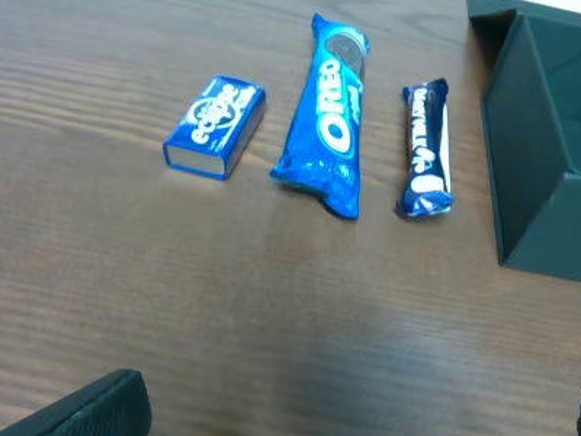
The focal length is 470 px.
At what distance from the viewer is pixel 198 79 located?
1.232ft

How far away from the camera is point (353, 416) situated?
209 mm

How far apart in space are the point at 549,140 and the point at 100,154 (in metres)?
0.267

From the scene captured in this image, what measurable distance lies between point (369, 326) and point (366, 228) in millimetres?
66

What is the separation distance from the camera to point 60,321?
23.7 centimetres

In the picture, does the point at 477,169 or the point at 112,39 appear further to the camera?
the point at 112,39

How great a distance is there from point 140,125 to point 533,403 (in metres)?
0.292

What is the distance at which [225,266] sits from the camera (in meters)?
0.261

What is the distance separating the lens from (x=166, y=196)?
292 millimetres

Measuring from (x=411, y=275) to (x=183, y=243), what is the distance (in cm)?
12.8

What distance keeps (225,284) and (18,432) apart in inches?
7.18

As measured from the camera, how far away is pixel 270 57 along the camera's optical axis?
403 millimetres

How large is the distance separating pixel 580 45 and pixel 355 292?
0.866ft

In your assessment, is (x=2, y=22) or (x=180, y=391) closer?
(x=180, y=391)

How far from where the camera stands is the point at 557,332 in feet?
0.788

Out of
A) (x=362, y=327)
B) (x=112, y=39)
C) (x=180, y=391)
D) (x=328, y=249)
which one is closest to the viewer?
(x=180, y=391)

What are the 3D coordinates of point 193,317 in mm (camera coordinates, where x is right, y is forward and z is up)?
(-46, 241, -49)

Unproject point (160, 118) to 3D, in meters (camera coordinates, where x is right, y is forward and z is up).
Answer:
(-0.087, 0.340, 0.068)

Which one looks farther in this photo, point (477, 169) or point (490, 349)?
point (477, 169)

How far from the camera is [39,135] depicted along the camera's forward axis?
0.322 meters

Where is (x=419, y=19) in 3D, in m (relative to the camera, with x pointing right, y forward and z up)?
(0.133, 0.475, 0.204)

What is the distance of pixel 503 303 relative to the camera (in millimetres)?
251

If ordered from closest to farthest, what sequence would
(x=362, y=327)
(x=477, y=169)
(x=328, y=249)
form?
(x=362, y=327), (x=328, y=249), (x=477, y=169)
